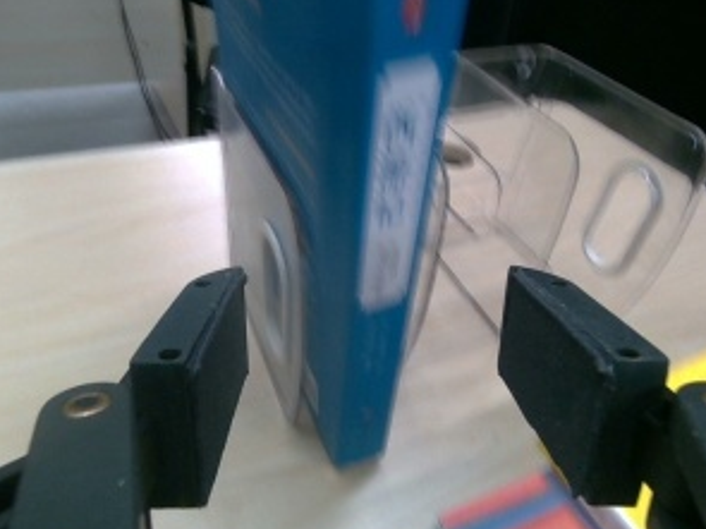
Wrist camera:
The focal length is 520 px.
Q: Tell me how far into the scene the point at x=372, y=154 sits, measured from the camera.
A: 14.0 cm
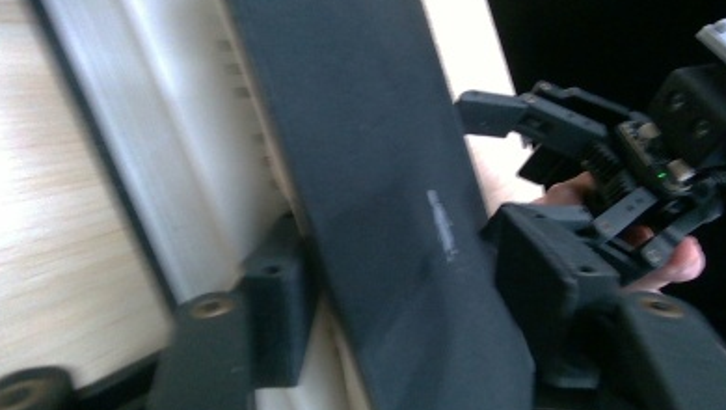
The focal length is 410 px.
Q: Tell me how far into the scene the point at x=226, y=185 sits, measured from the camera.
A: 9.5 cm
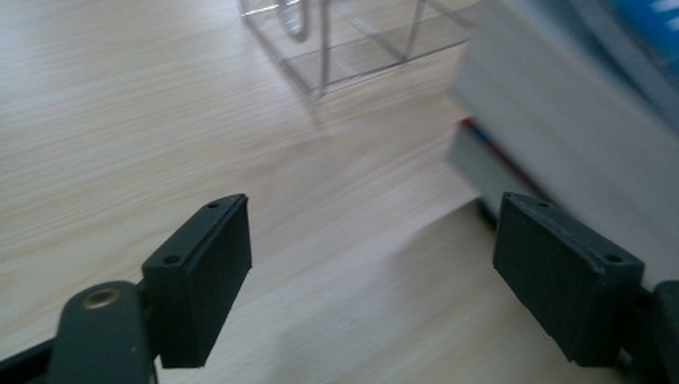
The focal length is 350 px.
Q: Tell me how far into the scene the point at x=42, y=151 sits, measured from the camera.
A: 19.5 cm
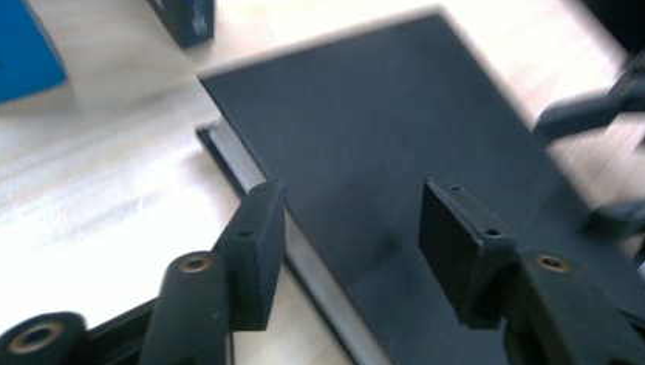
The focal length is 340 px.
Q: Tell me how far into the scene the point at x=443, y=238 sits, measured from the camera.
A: 8.2 cm
